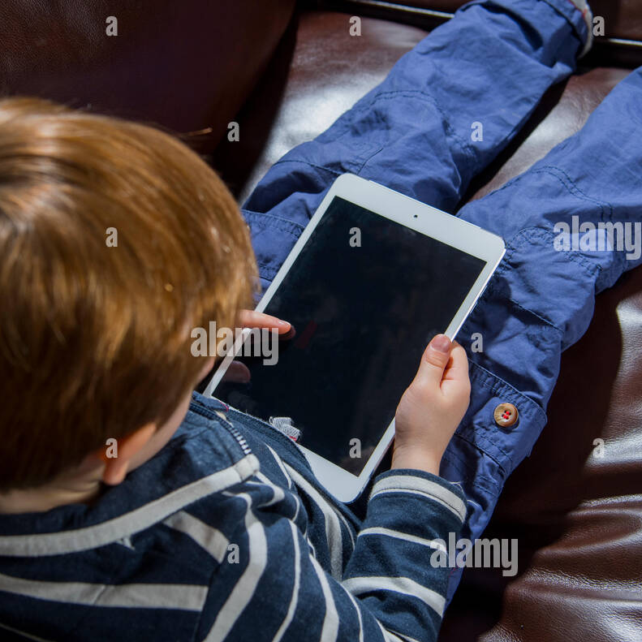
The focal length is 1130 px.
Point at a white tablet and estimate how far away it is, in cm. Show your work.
Position in the image: (357, 323)
Edges: (294, 437), (424, 206)
Apparent size = √((424 − 294)² + (437 − 206)²) = 265 px
Actual size ≈ 17.7 cm
Distance = focal length × actual size / apparent size = 1130 × 17.7 / 265 = 75.5 cm
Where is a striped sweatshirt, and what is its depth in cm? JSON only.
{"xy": [171, 566], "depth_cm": 55.8}
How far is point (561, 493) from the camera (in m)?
0.749
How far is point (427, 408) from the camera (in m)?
0.709
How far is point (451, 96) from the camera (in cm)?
85.7
